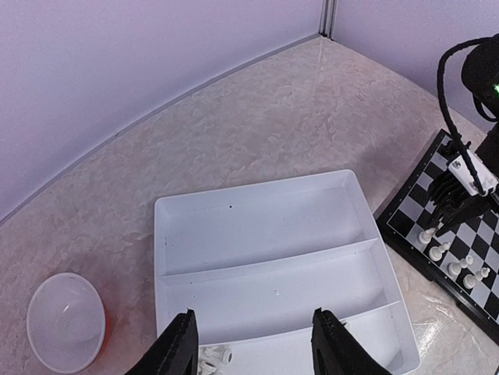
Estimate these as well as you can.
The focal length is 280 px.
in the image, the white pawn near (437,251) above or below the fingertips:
above
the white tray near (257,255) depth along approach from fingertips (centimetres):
19.8
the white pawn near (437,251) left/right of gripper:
right
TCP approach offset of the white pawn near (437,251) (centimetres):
16.3
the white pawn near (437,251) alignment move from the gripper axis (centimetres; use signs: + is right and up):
(24.1, -11.5)
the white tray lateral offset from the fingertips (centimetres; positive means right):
0.9
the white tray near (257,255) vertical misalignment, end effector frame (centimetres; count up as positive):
-13.2
